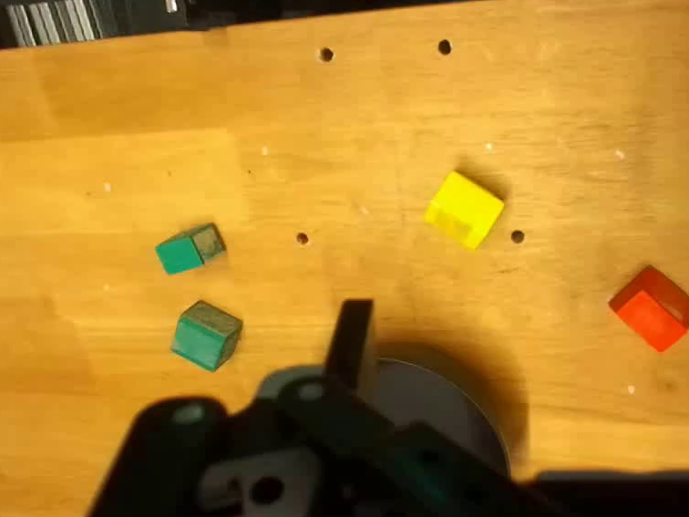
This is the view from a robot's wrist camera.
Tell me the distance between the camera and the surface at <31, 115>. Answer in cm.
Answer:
55.3
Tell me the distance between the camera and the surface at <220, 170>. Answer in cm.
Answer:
51.0
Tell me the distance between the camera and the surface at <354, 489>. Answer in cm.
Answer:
9.6
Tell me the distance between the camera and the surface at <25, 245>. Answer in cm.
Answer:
60.5
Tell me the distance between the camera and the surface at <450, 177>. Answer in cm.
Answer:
41.6
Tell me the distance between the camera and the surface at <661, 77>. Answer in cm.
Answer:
37.6
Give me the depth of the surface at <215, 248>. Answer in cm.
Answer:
52.3
